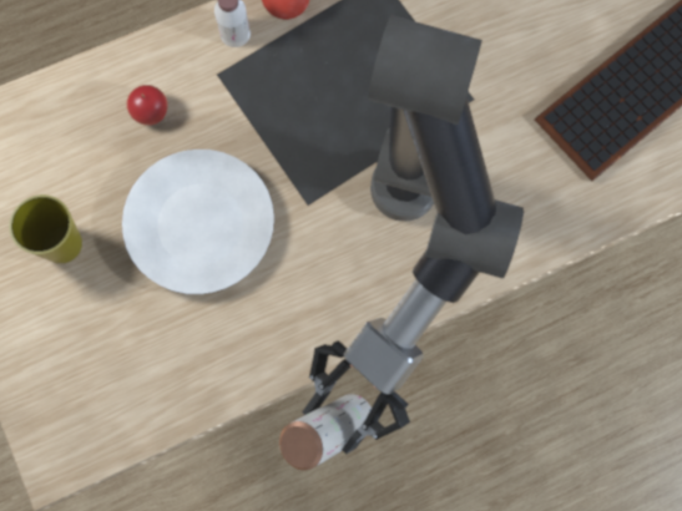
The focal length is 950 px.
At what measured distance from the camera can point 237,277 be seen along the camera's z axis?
1.369 metres

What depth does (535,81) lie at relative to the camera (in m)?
1.472

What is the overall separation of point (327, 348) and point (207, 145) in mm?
508

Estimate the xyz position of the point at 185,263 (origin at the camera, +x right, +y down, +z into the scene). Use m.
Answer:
(-0.226, 0.012, 1.393)

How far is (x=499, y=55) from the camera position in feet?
4.865

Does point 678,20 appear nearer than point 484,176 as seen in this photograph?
No

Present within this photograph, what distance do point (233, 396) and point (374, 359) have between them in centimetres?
40.0

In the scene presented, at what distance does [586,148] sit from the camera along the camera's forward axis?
4.684 feet

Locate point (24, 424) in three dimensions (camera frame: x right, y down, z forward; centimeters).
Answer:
(-44.1, 23.5, 133.9)

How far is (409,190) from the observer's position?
1.304 m

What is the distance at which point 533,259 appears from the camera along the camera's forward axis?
1.402 meters

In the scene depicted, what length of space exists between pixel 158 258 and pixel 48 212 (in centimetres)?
16.6

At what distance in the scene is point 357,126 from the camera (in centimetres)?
145.1

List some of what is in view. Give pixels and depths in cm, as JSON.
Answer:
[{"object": "plate", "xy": [197, 221], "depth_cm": 140.9}, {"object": "cup", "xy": [45, 229], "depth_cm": 139.3}, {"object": "can", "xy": [322, 431], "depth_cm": 100.8}, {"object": "keyboard", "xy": [645, 82], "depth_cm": 145.5}]

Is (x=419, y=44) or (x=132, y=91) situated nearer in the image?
(x=419, y=44)

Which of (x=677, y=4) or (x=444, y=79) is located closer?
(x=444, y=79)

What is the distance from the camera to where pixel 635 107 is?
1.445 metres

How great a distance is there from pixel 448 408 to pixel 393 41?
60.54 inches
